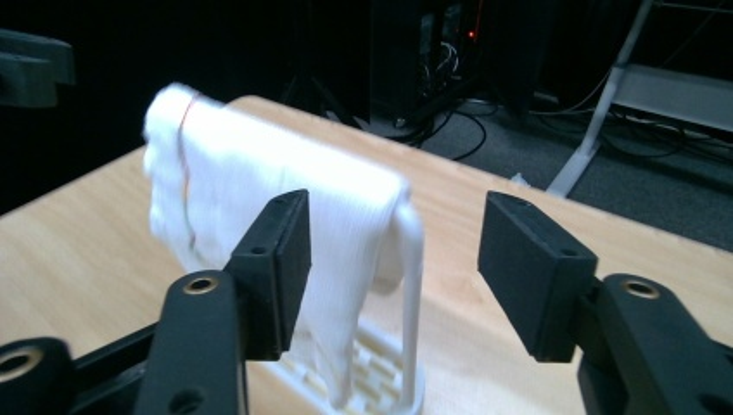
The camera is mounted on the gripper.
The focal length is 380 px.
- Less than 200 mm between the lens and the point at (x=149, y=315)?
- no
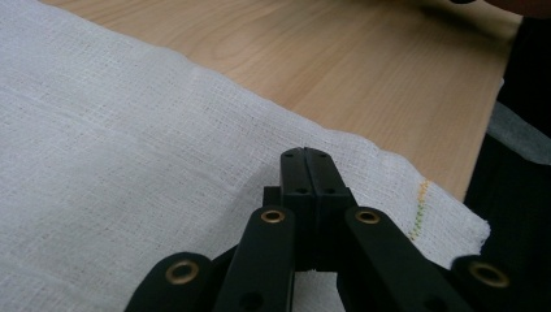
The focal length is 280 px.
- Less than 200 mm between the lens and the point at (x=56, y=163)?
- yes
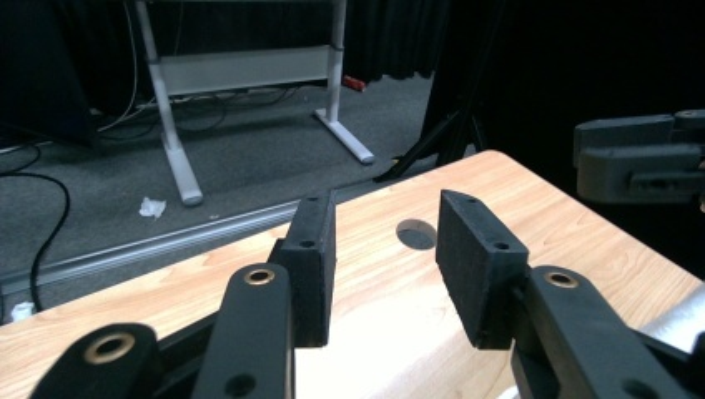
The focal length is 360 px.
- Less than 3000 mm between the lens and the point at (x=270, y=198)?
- yes
